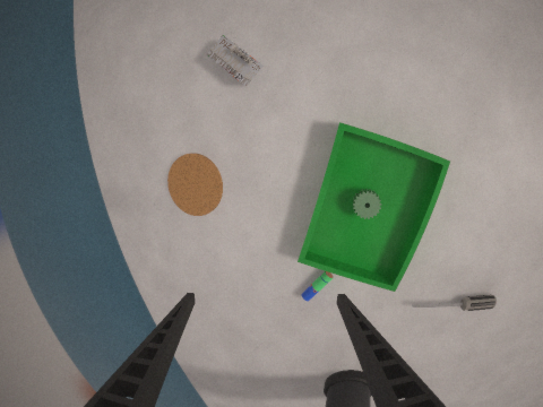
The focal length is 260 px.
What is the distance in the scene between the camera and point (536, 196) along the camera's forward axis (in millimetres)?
226

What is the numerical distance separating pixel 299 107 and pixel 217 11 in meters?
0.175

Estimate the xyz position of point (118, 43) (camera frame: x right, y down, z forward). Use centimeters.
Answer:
(-25.0, -26.2, 32.3)

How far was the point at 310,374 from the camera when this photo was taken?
0.393 meters

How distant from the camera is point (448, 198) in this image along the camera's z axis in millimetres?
267

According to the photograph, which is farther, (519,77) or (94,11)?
(94,11)

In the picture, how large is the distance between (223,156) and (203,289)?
216 mm

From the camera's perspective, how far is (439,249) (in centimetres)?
28.5

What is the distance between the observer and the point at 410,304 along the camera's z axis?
12.35 inches

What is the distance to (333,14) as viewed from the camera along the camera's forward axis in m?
0.246

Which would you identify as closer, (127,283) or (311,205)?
(311,205)

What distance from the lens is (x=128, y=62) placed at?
1.075 feet

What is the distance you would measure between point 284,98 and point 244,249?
0.202m

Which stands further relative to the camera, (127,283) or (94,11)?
(127,283)

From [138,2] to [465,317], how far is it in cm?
70.5

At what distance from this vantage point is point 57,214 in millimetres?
1838

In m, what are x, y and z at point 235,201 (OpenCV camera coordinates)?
(-0.046, -0.002, 0.340)

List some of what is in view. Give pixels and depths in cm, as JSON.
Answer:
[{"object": "coaster", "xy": [195, 184], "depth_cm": 34.5}, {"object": "gear", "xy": [368, 208], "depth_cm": 27.9}, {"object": "bolt", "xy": [240, 54], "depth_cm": 25.8}, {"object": "battery", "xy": [317, 286], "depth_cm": 32.6}, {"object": "tray", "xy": [398, 218], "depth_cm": 28.8}, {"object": "screwdriver", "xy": [467, 303], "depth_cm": 27.3}]
